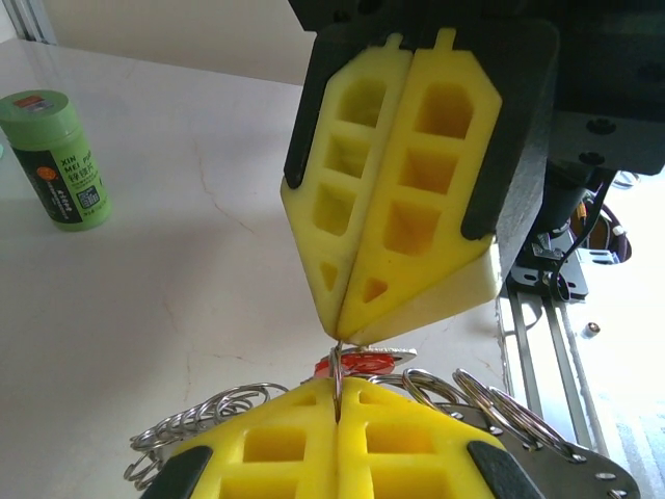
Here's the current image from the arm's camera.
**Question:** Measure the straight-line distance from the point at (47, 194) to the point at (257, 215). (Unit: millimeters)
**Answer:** 172 mm.

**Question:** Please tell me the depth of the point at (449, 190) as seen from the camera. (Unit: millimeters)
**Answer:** 77 mm.

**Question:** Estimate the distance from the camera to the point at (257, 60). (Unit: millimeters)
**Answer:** 670 mm.

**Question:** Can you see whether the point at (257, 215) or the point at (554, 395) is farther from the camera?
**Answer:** The point at (257, 215).

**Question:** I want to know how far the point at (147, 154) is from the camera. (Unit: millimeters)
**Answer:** 448 mm.

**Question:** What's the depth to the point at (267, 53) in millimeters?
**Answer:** 660 mm.

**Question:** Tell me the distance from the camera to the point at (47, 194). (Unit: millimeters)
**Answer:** 328 mm.

